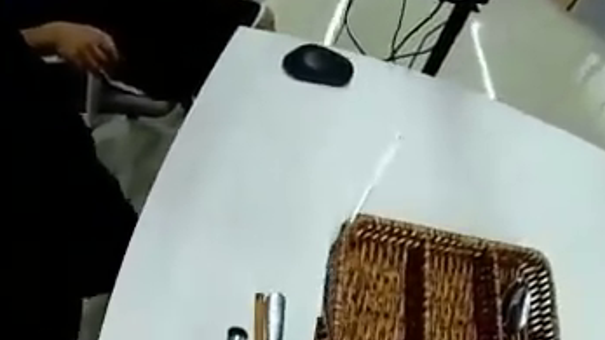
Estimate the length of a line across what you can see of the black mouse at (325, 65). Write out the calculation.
True size: about 9.9 cm
Opposite edges: (285, 58), (352, 71)
Size in pixels = sqrt((352 - 285)^2 + (71 - 58)^2) = 68 px
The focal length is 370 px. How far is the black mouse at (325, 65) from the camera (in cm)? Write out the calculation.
Depth = focal length * true size / size in pixels = 370 * 9.9 / 68 = 53.9 cm
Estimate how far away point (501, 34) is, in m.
2.752
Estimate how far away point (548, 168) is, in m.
0.562
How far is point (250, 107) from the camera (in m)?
0.457
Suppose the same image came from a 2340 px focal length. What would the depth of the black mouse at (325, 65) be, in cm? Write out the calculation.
Depth = focal length * true size / size in pixels = 2340 * 9.9 / 68 = 340.7 cm
